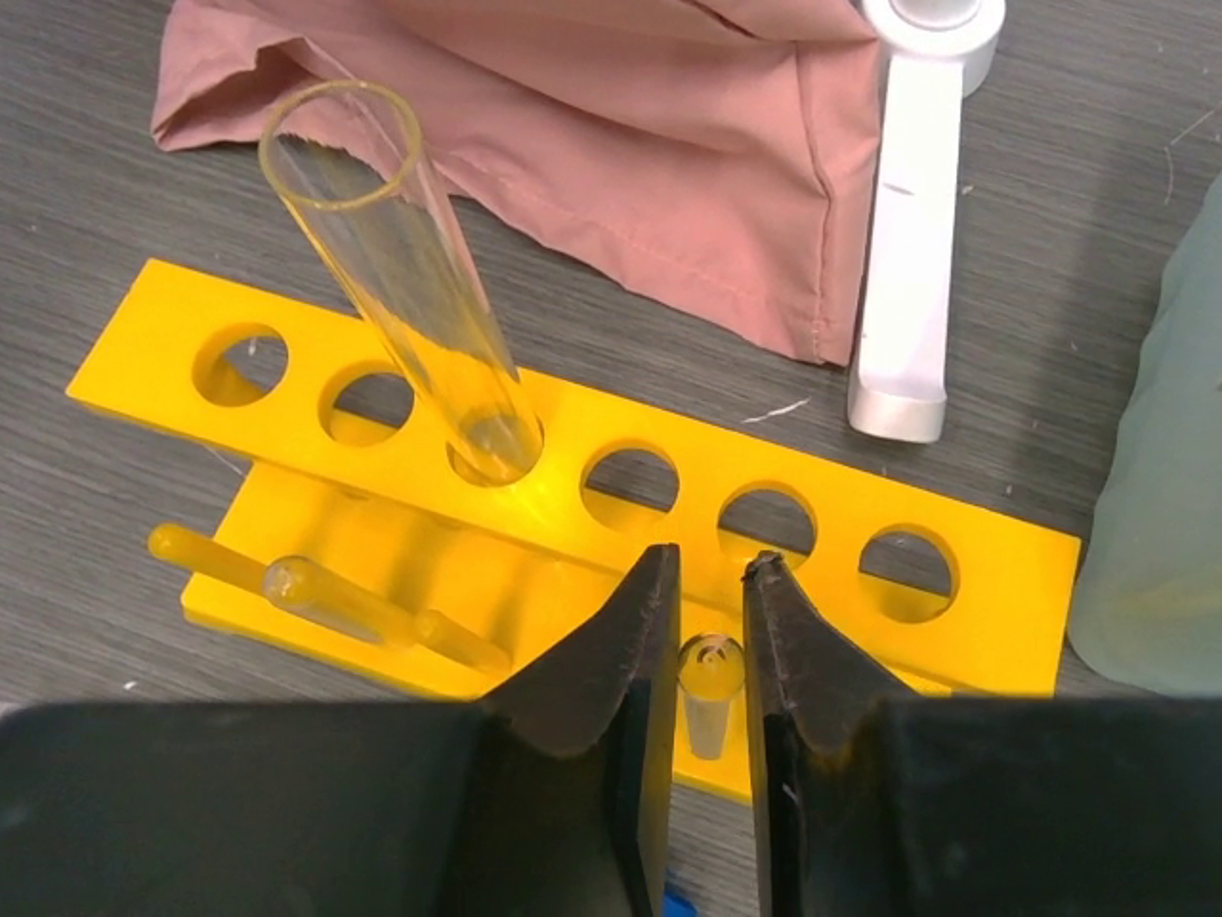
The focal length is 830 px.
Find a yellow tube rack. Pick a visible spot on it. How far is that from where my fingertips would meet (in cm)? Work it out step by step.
Where the fingertips would meet: at (708, 569), depth: about 14.9 cm
Yellow tube rack: at (524, 530), depth: about 17.8 cm
Ahead = object depth - fingertip depth = 17.8 - 14.9 = 2.9 cm
Right of the fingertips: about -4.0 cm
Down from the fingertips: about -0.5 cm
Straight-line distance = sqrt(ahead^2 + right^2 + down^2) = sqrt(2.9^2 + (-4.0)^2 + (-0.5)^2) = 5.0 cm
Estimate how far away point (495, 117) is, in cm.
31.2
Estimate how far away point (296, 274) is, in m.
0.300
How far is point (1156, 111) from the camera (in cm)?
33.8
